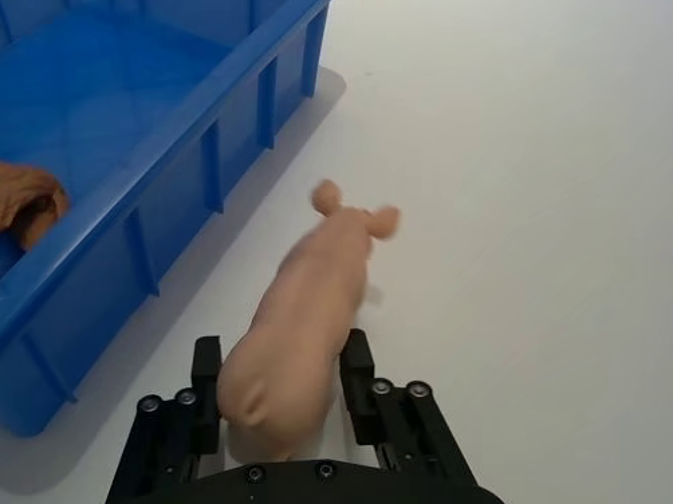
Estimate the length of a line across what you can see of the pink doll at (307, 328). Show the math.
Real size ≈ 2.9 cm
Endpoints: (257, 309), (344, 342)
Size in the image = √((344 − 257)² + (342 − 309)²) = 93 px
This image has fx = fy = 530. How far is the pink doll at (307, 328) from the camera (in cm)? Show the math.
Depth = focal length × real size / size in the image = 530 × 2.9 / 93 = 16.5 cm
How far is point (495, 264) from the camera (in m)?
0.222
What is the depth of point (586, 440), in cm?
17.6
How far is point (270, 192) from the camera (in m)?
0.240
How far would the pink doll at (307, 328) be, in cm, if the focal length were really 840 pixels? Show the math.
Depth = focal length × real size / size in the image = 840 × 2.9 / 93 = 26.2 cm
